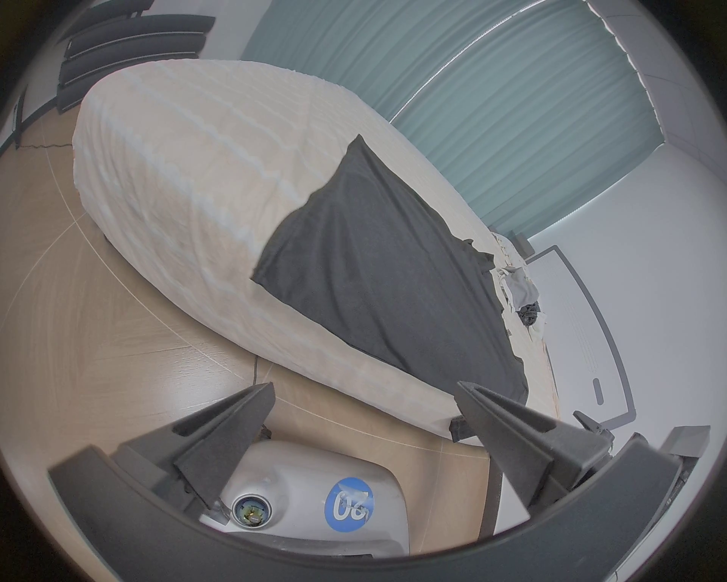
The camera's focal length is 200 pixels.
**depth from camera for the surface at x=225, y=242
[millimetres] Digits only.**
163

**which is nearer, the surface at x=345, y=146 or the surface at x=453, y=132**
surface at x=345, y=146

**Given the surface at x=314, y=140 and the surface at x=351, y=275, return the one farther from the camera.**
surface at x=314, y=140

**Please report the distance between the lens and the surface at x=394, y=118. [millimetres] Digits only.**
1265

